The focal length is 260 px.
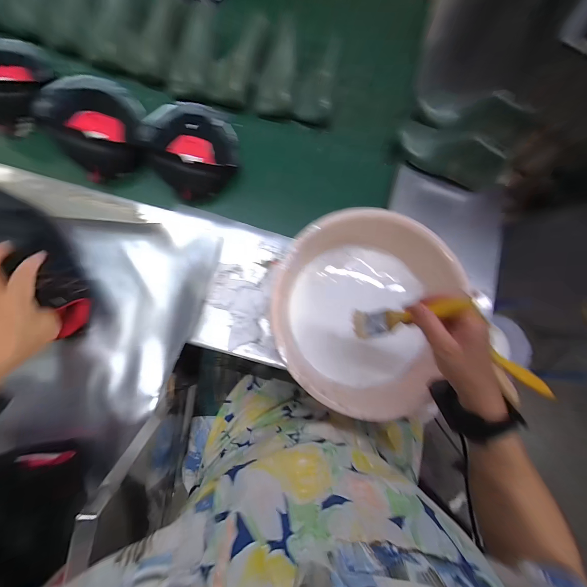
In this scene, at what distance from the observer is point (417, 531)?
216mm

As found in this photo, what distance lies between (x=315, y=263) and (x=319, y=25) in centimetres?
62.4

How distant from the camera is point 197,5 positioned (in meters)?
0.571

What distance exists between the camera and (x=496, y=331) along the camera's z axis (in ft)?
1.599

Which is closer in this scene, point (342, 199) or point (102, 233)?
point (102, 233)

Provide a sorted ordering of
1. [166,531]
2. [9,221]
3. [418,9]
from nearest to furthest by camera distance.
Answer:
[166,531], [9,221], [418,9]

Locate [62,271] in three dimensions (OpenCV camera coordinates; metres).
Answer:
(-0.366, -0.035, 0.414)

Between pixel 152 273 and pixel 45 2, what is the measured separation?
25.72 inches

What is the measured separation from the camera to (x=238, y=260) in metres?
0.516

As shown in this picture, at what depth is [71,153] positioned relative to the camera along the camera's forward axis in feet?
1.701

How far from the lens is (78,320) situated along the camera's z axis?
0.451 m

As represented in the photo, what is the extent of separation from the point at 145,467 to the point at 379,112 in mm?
851

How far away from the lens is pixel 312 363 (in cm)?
48.9

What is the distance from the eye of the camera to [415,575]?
194 mm

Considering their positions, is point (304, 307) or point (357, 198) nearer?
point (304, 307)

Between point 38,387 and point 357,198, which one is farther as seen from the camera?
point 357,198

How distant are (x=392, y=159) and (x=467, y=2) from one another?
892 millimetres

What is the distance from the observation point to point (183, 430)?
0.485 meters

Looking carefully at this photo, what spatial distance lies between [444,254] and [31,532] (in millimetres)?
697

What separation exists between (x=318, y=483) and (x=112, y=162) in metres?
0.649

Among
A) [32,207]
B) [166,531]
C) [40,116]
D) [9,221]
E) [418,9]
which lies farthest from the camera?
[418,9]

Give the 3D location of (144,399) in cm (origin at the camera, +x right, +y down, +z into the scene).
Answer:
(-25.1, 17.9, 44.1)

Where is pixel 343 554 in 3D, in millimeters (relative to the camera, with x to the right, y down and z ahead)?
(39, 201, 202)
